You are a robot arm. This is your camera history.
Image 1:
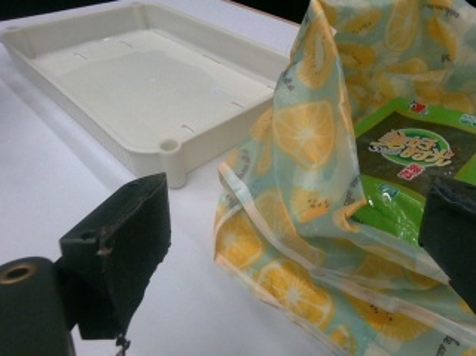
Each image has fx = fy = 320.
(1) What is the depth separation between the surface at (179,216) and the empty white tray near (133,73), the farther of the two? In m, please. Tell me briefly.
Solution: It's 0.155m farther away.
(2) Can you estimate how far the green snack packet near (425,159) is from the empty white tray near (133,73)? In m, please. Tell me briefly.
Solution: Just about 0.329m.
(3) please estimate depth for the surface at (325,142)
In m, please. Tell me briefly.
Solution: Around 0.173m.
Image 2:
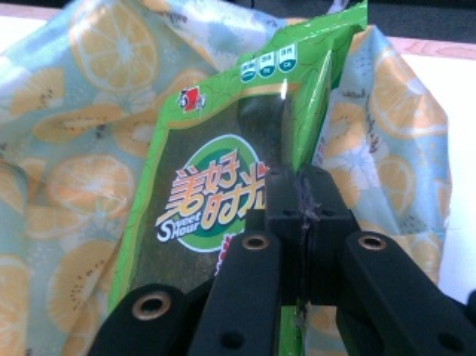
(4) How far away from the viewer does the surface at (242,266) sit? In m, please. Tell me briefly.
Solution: The camera is 0.063m from the surface at (242,266).
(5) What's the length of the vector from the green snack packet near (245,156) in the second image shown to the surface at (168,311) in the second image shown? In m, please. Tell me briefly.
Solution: approx 0.080m
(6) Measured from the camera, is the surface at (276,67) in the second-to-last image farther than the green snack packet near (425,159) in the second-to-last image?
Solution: Yes
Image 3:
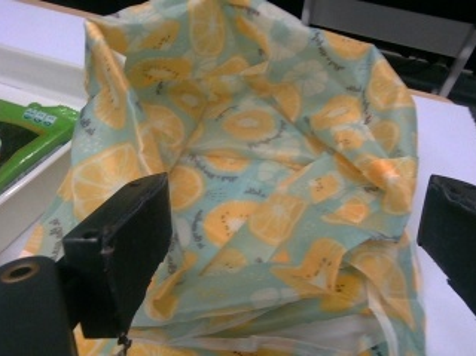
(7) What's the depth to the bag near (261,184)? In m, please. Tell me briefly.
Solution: Approximately 0.259m.
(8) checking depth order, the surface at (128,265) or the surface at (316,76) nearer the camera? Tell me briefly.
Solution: The surface at (128,265) is nearer the lens.
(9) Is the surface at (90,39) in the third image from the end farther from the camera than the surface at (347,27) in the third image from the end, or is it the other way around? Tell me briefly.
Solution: The farther one is the surface at (90,39) in the third image from the end.
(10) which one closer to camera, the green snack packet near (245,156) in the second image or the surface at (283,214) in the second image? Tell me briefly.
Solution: The surface at (283,214) in the second image.
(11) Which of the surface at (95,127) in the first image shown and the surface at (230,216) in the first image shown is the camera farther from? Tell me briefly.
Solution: It's the surface at (95,127) in the first image shown.
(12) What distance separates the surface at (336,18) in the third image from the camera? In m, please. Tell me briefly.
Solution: Looks like 1.565m.
